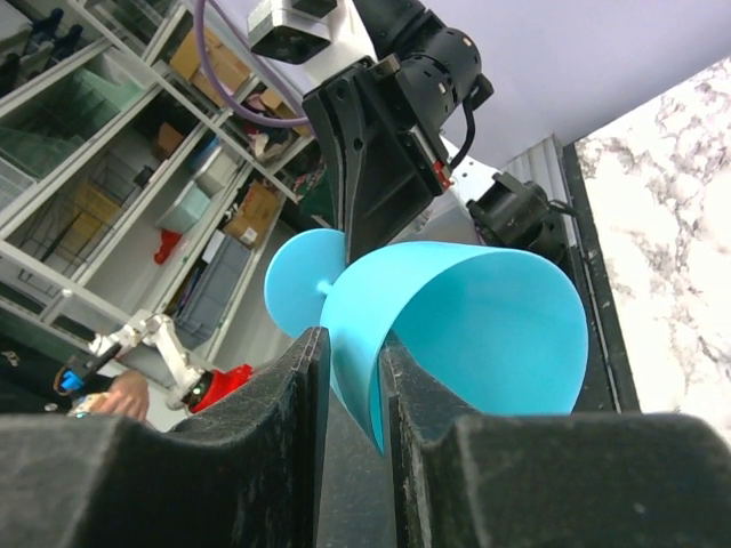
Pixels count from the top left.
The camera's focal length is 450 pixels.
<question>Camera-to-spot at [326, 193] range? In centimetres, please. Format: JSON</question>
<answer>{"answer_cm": 259.4}</answer>
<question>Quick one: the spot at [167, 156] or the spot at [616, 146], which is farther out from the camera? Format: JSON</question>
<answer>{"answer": "spot at [167, 156]"}</answer>
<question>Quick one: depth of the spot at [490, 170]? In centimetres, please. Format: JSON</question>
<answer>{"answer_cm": 55.5}</answer>
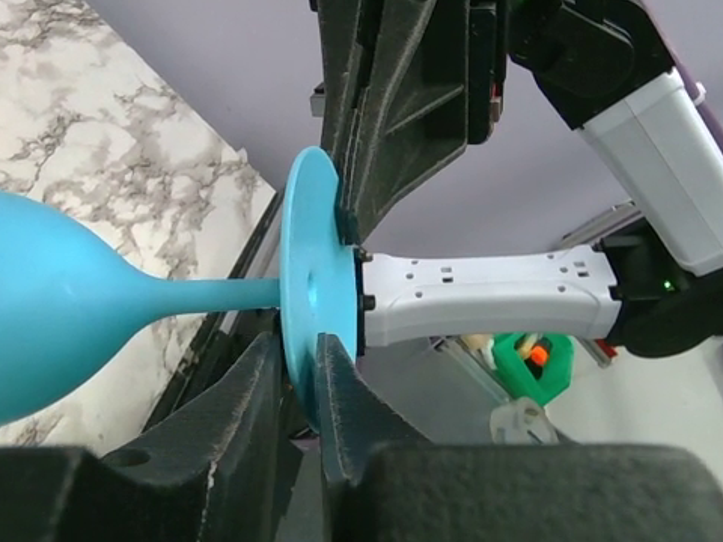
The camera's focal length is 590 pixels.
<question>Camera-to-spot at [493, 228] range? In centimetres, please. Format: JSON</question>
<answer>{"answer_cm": 78.8}</answer>
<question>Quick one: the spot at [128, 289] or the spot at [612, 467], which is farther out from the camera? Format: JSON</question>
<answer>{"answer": "spot at [128, 289]"}</answer>
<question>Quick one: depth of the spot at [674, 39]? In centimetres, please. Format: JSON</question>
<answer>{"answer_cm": 61.0}</answer>
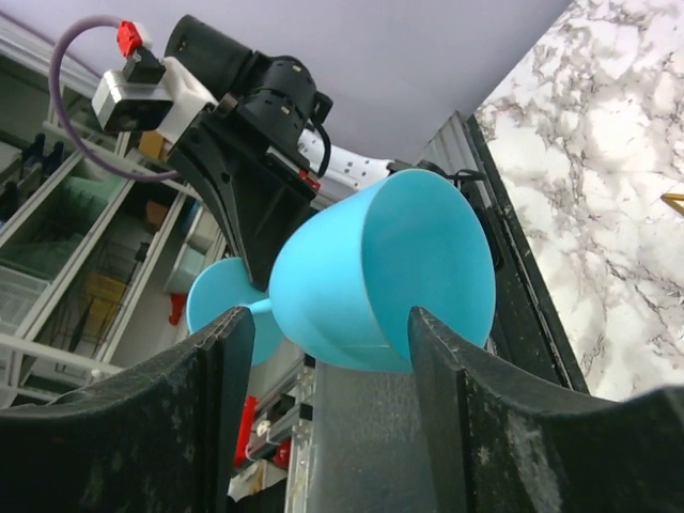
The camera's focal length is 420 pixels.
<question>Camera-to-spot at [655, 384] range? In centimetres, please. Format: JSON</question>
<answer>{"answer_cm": 32.3}</answer>
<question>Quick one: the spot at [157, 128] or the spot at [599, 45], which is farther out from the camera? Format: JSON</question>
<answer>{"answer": "spot at [599, 45]"}</answer>
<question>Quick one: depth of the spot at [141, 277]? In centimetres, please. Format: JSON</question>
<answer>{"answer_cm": 221.6}</answer>
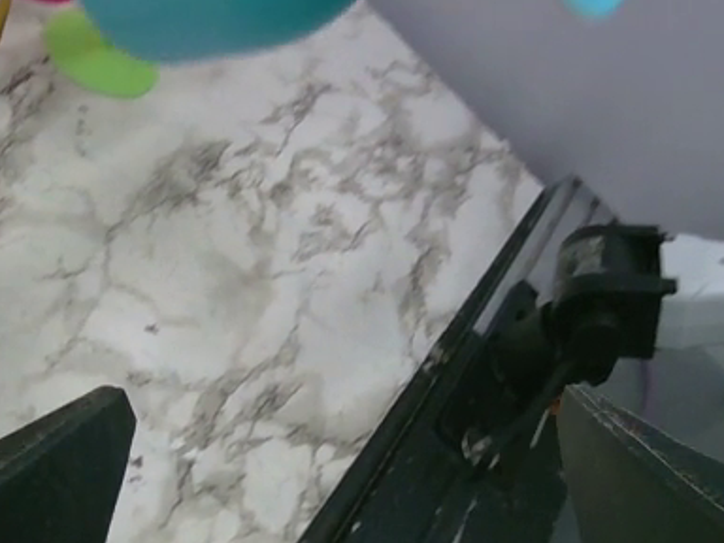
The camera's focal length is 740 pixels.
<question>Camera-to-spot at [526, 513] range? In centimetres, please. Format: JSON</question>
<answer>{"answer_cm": 49.8}</answer>
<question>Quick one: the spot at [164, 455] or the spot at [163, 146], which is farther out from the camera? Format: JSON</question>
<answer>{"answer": "spot at [163, 146]"}</answer>
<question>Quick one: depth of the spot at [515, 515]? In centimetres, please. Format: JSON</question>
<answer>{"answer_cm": 49.1}</answer>
